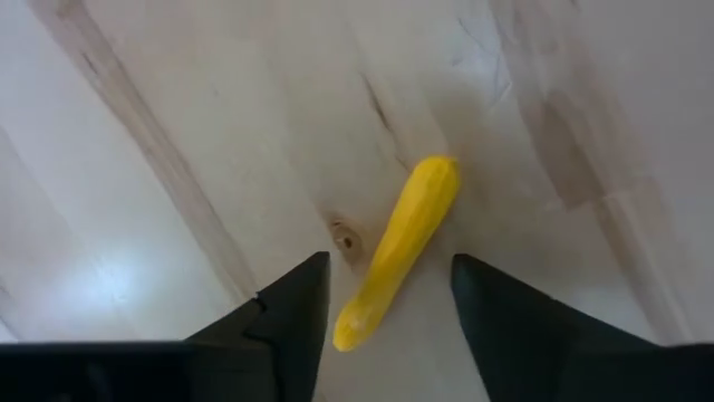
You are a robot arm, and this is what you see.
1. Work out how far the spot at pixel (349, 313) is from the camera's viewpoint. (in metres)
0.111
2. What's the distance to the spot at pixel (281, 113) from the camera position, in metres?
0.108
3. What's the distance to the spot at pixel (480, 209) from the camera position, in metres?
0.104
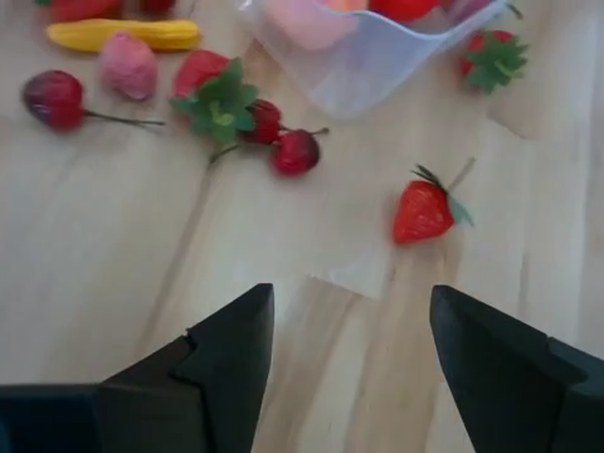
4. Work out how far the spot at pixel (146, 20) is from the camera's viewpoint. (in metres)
0.207
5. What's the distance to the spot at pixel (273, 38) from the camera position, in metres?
0.225
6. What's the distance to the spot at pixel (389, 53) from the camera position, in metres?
0.169
